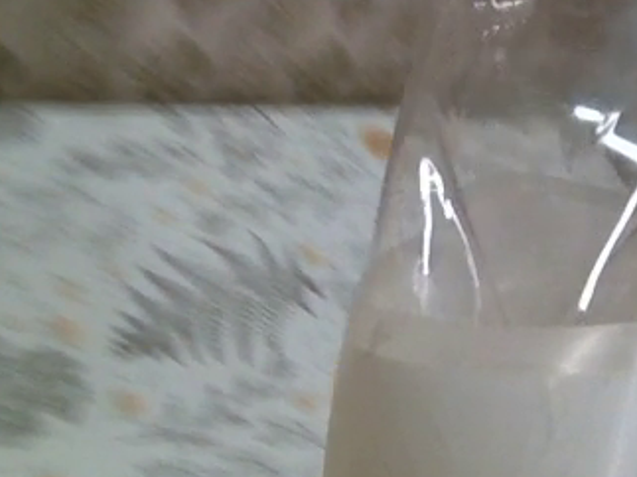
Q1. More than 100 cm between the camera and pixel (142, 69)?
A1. No

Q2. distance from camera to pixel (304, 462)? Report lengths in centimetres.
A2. 47.1 cm

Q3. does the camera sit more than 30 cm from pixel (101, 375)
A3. Yes

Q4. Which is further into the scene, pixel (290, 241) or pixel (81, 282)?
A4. Pixel (290, 241)

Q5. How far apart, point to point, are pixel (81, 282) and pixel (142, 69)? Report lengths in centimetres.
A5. 18.8 cm

